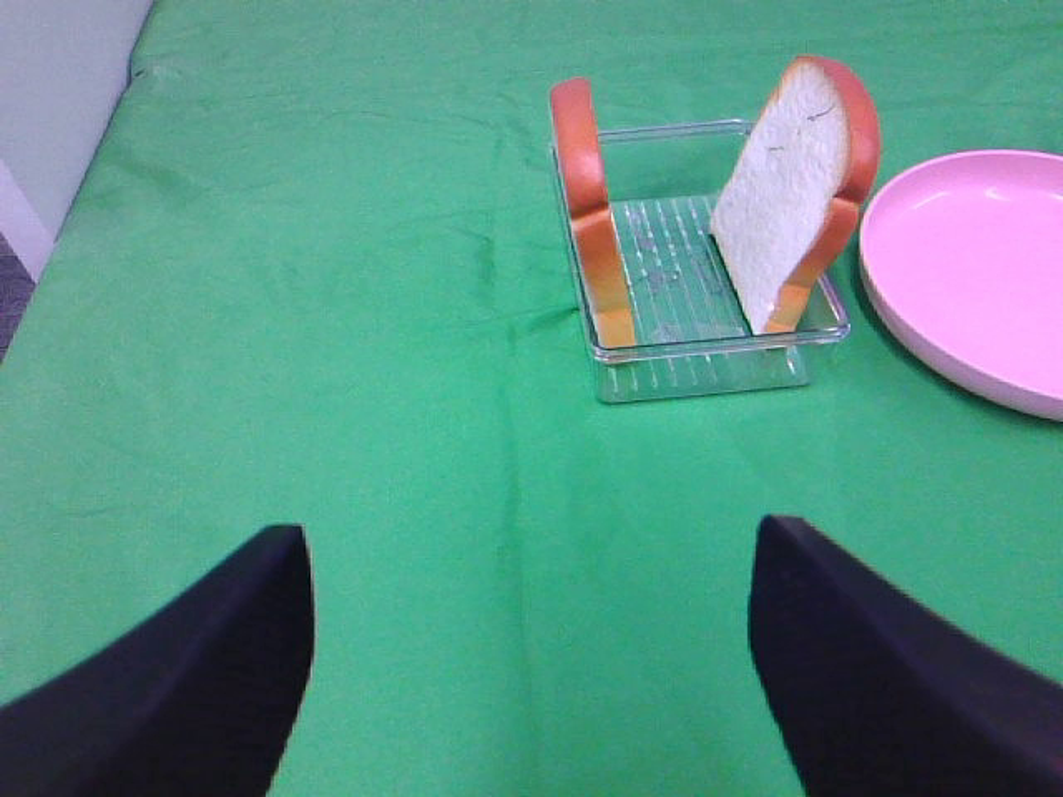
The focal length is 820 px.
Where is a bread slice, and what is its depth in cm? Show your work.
Location: (784, 220)
Edges: (742, 305), (854, 74)
Apparent size = √((854 - 742)² + (305 - 74)²) = 257 px
Real size ≈ 13.3 cm
Distance = focal length · real size / apparent size = 820 · 13.3 / 257 = 42.4 cm
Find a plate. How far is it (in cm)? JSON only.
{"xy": [960, 233], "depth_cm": 51.4}
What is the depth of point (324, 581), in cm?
38.2
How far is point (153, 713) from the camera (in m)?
0.073
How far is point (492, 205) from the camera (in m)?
0.561
